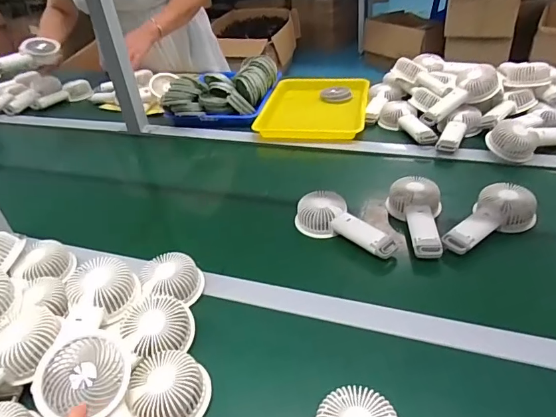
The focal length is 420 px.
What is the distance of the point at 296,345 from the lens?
1.768 ft

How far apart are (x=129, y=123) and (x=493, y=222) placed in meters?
0.820

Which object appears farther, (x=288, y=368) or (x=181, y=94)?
(x=181, y=94)

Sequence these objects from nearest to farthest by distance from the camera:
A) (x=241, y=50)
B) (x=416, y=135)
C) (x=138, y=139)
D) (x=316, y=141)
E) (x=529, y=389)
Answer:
(x=529, y=389)
(x=416, y=135)
(x=316, y=141)
(x=138, y=139)
(x=241, y=50)

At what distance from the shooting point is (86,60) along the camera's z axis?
1.303 meters

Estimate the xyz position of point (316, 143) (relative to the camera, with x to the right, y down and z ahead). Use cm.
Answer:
(8.7, -14.6, 95.7)

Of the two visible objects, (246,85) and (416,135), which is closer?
(416,135)

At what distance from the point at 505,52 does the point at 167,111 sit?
180.2 cm

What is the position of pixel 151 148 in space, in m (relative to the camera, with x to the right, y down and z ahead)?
(-0.326, -0.155, 1.089)

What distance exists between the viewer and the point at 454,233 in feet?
2.051

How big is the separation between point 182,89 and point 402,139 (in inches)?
20.93

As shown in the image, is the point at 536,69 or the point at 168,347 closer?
the point at 168,347

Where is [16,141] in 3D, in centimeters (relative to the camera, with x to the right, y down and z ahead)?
(-82.6, -21.3, 133.6)

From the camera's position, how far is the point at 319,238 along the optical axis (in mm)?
689

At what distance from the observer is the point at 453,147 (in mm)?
800

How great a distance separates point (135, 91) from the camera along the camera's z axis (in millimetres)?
985

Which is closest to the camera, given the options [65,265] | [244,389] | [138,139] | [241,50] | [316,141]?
[244,389]

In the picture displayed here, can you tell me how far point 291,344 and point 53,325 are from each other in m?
0.287

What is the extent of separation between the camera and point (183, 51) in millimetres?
1268

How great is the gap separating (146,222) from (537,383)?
3.141ft

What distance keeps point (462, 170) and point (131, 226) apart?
2.728 ft

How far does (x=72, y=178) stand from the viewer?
1025 mm

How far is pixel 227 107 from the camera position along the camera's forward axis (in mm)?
1020
